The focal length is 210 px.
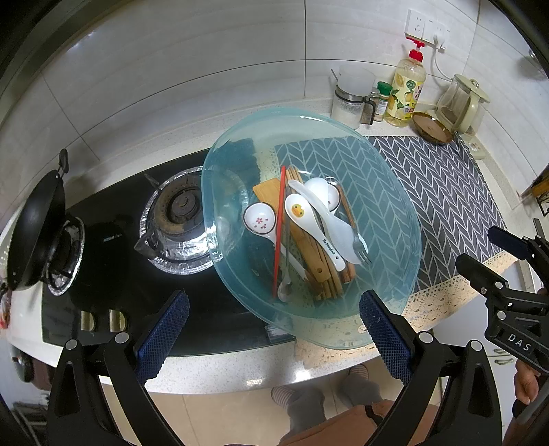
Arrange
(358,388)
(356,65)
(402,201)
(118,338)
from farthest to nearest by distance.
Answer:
(358,388)
(356,65)
(402,201)
(118,338)

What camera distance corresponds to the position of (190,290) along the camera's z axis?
1.007ft

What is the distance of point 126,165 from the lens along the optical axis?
0.46m

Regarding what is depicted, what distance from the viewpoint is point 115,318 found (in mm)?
261

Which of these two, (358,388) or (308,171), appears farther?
(358,388)

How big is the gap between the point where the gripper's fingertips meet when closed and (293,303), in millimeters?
156

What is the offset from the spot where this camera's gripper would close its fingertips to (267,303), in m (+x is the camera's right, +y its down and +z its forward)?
(-0.006, 0.029, 0.055)

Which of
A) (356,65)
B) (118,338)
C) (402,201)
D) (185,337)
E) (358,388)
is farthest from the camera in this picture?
(358,388)

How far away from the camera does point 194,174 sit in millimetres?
389

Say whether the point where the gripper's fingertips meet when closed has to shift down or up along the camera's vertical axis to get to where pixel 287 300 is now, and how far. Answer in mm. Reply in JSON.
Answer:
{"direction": "down", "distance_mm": 54}

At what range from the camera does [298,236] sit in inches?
12.27

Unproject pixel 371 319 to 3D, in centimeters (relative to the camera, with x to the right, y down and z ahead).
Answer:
(4.8, 4.2, 9.0)

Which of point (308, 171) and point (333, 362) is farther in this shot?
point (308, 171)

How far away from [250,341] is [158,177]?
390mm

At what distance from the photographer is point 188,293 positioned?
305 millimetres

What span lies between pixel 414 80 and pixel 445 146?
22.9 cm

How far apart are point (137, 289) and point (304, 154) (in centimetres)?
41.1

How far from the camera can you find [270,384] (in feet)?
0.81

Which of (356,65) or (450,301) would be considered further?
(356,65)

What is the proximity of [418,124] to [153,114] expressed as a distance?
0.70 m

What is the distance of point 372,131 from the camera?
45.2 cm

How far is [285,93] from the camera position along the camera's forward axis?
433 mm

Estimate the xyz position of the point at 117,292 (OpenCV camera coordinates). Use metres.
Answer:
(-0.295, 0.112, 0.308)

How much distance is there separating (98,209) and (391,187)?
0.63m

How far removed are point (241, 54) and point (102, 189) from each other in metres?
0.49

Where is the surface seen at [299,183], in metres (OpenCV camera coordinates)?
(0.041, -0.081, 0.338)

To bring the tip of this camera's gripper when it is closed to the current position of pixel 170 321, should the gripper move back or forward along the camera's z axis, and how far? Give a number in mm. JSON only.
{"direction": "back", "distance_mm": 44}
